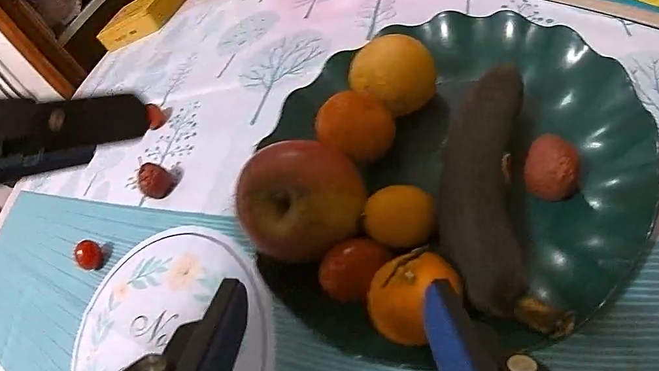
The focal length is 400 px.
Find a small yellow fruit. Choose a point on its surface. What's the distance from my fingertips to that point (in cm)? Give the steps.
Where the fingertips would meet: pixel (337, 292), depth ≈ 12.9 cm
Small yellow fruit: pixel (399, 215), depth ≈ 18.8 cm
Forward = object depth - fingertip depth = 18.8 - 12.9 = 5.9 cm
Right of the fingertips ≈ 3.0 cm
Down from the fingertips ≈ -2.1 cm
Distance = sqrt(forward^2 + right^2 + down^2) = sqrt(5.9^2 + 3.0^2 + (-2.1)^2) = 6.9 cm
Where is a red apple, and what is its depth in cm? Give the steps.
Position in the image: (298, 197)
Edges: (245, 234), (351, 162)
Size in the image = sqrt((351 - 245)^2 + (234 - 162)^2) = 128 px
Actual size ≈ 6.4 cm
Distance = focal length * actual size / size in the image = 400 * 6.4 / 128 = 20.0 cm
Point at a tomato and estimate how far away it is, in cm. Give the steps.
Position in the image: (352, 267)
Edges: (331, 297), (372, 239)
Size in the image = sqrt((372 - 331)^2 + (297 - 239)^2) = 71 px
Actual size ≈ 3.4 cm
Distance = focal length * actual size / size in the image = 400 * 3.4 / 71 = 19.2 cm
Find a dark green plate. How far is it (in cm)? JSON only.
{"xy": [608, 99], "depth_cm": 18.6}
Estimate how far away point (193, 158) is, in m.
0.345
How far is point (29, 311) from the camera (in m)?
0.332
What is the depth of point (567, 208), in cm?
17.7
